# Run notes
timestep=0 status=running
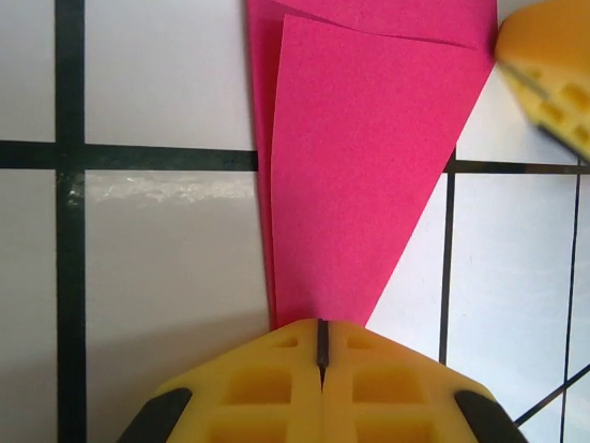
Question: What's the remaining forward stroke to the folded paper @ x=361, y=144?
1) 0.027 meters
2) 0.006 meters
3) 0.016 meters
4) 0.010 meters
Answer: 1

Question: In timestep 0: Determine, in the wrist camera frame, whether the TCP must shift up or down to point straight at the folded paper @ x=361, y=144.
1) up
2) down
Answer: 1

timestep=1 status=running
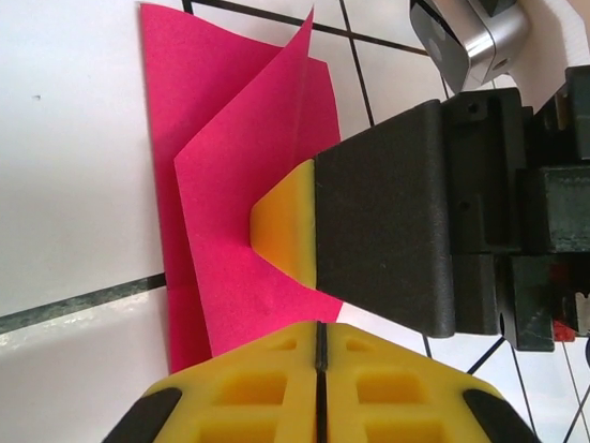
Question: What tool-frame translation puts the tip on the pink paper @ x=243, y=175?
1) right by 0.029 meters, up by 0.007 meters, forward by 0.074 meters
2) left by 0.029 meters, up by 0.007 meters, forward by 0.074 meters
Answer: 2

